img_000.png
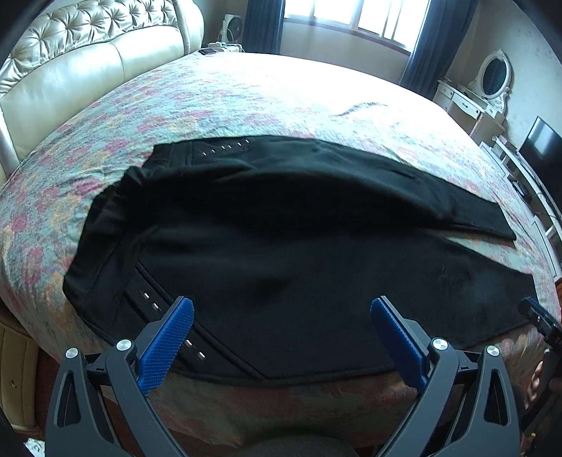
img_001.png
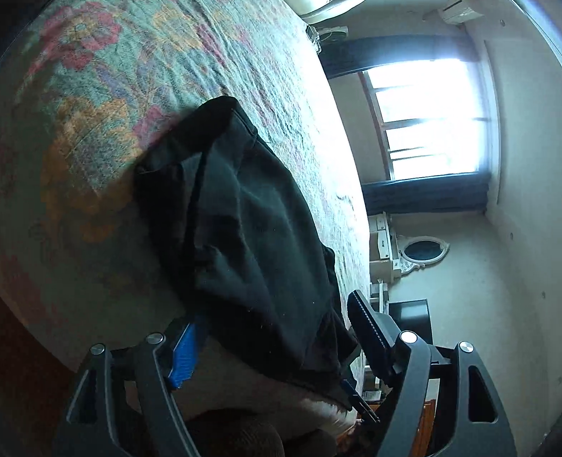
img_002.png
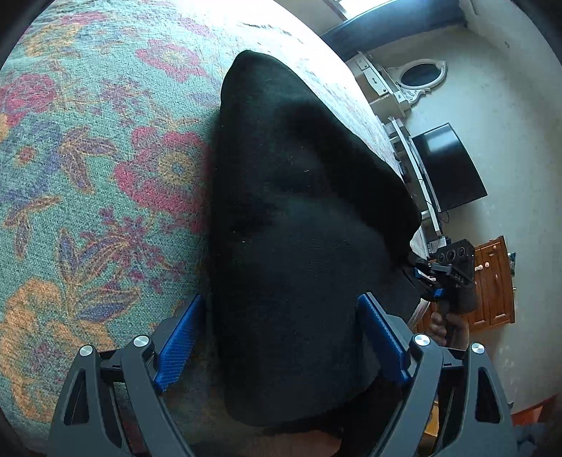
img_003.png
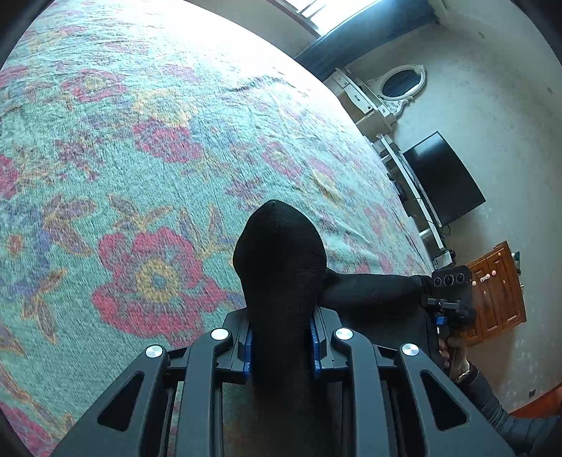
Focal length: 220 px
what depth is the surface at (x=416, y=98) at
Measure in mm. 1913 mm
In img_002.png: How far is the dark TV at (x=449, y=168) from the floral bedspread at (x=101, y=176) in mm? 2143 mm
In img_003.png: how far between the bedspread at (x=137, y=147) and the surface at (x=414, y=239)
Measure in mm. 848 mm
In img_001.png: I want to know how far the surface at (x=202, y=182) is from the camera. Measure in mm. 123 mm
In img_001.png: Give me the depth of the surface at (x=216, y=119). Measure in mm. 145 mm
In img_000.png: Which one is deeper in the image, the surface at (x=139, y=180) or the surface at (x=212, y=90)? the surface at (x=212, y=90)
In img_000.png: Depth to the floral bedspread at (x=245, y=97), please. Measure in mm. 488 mm
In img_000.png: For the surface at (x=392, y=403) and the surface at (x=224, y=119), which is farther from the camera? the surface at (x=224, y=119)
